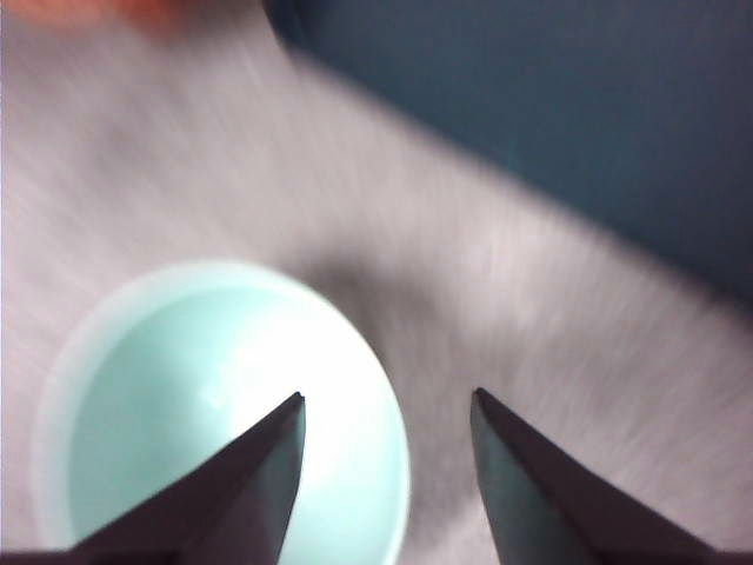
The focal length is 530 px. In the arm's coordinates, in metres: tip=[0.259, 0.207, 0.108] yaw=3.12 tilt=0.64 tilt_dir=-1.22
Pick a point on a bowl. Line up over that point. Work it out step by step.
Bowl: at (194, 350)
Spot straight below the gripper: (442, 406)
Offset right in the image ~ -0.092 m
Offset up in the image ~ 0.020 m
Image right, in the arm's axes = (cos(yaw), sin(yaw)) = (cos(3.12), sin(3.12)) = (-1.000, 0.022)
Image up, in the arm's axes = (-sin(yaw), cos(yaw)) = (-0.022, -1.000)
Move = offset right * image right + offset up * image up = -0.092 * (-1.000, 0.022) + 0.020 * (-0.022, -1.000) = (0.092, -0.022) m
New position = tip + move = (0.259, 0.207) + (0.092, -0.022) = (0.351, 0.185) m
Distance to move = sqrt(0.092**2 + (-0.022)**2) = 0.095 m
Lined up before the move (within 0.02 m)? 0.095 >= 0.02, so no
